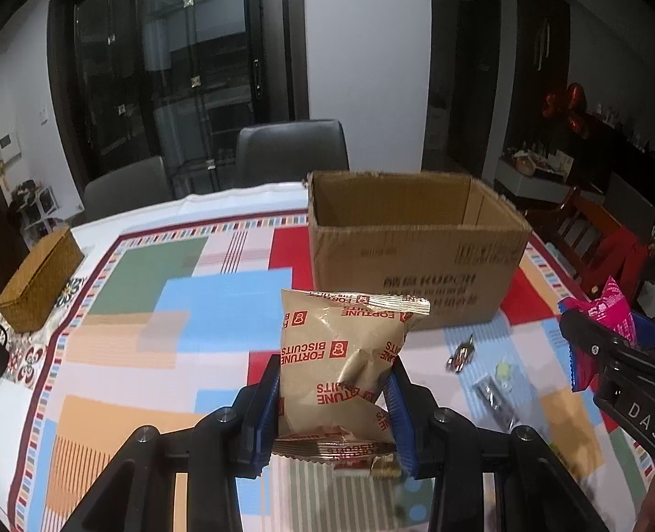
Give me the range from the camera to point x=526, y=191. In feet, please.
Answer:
approx. 6.2 ft
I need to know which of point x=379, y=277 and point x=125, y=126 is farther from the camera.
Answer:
point x=125, y=126
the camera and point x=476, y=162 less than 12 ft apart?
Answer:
yes
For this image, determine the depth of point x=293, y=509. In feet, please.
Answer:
approx. 0.6 ft
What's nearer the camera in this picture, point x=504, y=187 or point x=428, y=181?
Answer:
point x=428, y=181
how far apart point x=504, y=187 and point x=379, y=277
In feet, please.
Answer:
approx. 8.3 ft
